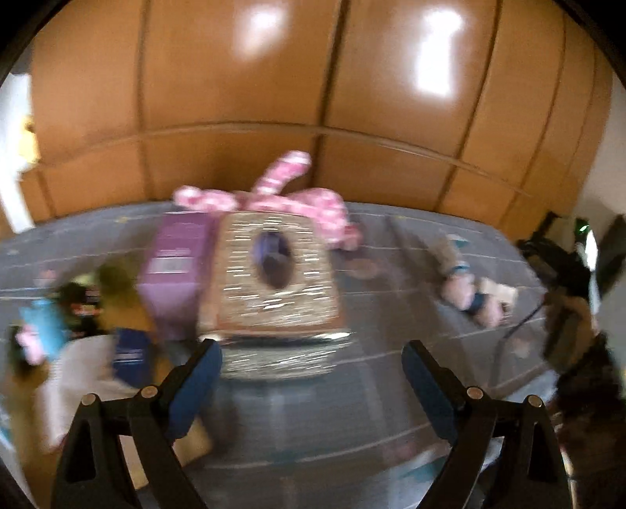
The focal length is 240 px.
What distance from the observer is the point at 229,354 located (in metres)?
0.17

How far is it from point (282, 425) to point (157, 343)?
0.17 m

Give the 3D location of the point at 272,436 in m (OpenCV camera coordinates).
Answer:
(-0.040, 0.176, 0.182)

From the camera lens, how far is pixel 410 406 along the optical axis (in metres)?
0.22

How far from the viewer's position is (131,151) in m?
0.38

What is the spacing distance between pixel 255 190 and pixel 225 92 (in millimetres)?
246

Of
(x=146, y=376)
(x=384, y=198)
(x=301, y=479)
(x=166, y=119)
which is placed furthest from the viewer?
(x=384, y=198)

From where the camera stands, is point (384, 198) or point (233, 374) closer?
point (233, 374)

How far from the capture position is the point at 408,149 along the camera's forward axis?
1.702ft

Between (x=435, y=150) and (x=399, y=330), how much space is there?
0.47 m

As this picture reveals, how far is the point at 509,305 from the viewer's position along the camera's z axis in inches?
14.48

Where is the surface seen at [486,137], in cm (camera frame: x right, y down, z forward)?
(49.6, -34.8, 50.0)

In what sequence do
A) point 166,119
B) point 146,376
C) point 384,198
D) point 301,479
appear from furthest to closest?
point 384,198, point 166,119, point 146,376, point 301,479

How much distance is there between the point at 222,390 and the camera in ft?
0.69

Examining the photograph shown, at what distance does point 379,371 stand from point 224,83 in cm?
54.0

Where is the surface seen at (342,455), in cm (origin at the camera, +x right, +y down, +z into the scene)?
(3.0, 19.7, 17.6)

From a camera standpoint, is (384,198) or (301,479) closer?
(301,479)

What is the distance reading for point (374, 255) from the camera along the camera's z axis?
0.43 meters

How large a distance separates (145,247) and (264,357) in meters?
0.32

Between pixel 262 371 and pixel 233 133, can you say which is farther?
pixel 233 133

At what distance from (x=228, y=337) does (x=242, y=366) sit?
1.77 inches

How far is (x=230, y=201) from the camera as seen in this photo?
12.19 inches

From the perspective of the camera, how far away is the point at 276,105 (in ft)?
1.33
